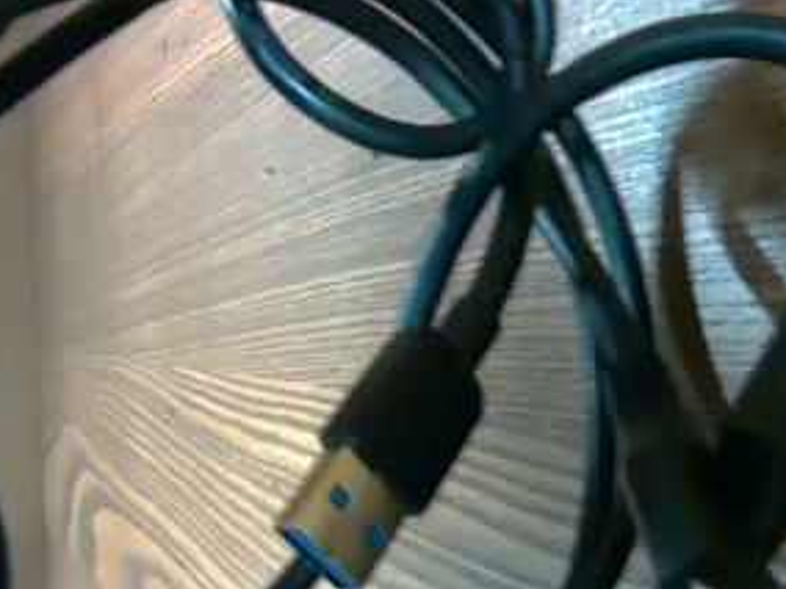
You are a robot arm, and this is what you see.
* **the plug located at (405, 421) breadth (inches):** 0.7
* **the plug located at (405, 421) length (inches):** 1.4
